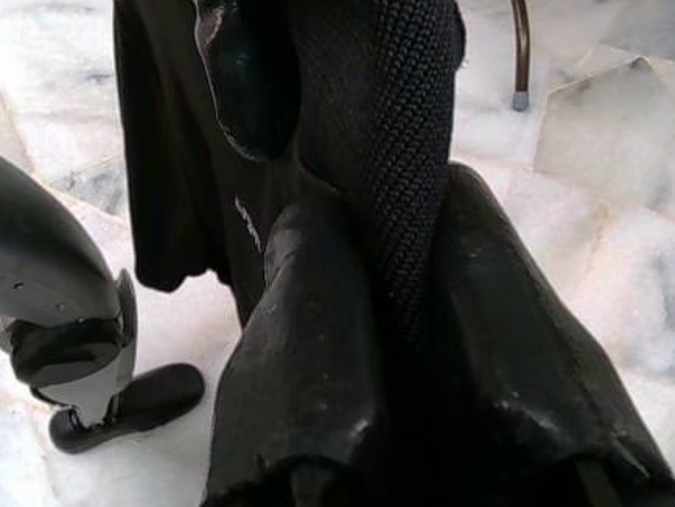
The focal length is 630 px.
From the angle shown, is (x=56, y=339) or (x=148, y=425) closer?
(x=56, y=339)

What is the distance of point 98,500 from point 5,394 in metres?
0.186

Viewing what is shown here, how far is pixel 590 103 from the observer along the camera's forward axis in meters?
1.063

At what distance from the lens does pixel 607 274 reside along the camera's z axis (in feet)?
3.044

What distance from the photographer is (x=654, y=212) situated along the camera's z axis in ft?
3.211

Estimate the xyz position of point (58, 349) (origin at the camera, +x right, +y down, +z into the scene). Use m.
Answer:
(-0.193, 0.066, 0.425)

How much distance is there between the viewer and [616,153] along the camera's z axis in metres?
1.022

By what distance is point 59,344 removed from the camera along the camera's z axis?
0.423 meters

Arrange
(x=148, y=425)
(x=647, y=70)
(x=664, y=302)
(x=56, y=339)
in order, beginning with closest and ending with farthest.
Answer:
(x=56, y=339)
(x=148, y=425)
(x=664, y=302)
(x=647, y=70)

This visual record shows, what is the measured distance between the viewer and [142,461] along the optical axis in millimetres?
757

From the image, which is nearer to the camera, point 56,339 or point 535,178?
point 56,339

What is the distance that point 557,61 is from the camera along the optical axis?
3.610 feet

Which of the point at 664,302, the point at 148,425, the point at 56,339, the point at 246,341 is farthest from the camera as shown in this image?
the point at 664,302

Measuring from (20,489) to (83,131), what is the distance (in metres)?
0.521

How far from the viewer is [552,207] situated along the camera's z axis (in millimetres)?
972

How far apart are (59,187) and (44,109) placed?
147 mm

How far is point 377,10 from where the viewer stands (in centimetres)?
6.2

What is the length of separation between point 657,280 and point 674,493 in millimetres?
954

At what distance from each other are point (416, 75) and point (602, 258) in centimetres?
95.7

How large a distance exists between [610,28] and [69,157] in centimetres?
95.4

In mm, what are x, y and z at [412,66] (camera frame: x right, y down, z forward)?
(7, -19, 63)

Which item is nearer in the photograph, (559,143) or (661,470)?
(661,470)

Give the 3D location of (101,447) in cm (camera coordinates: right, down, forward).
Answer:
(-29.3, 24.1, 76.2)
